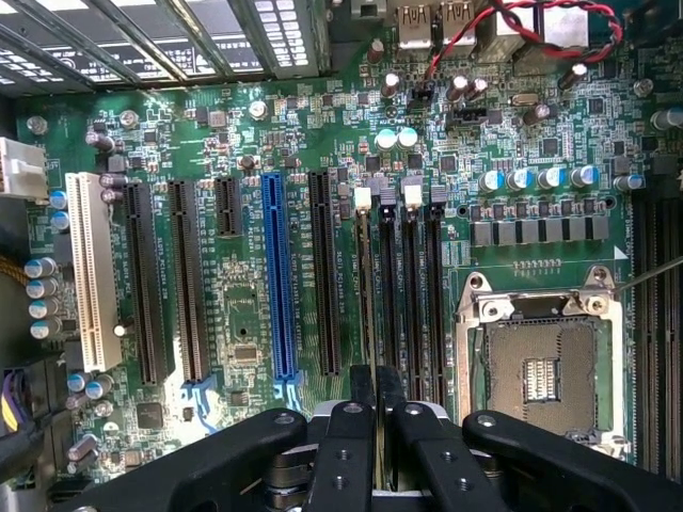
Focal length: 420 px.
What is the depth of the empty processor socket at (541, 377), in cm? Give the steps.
True size: about 5.0 cm
Edges: (487, 377), (593, 377)
Size in the image = 593 - 487 = 106 px
Distance from the camera = focal length * true size / size in the image = 420 * 5.0 / 106 = 19.8 cm
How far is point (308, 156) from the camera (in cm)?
19.0
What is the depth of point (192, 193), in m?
0.188
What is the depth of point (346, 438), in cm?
9.4
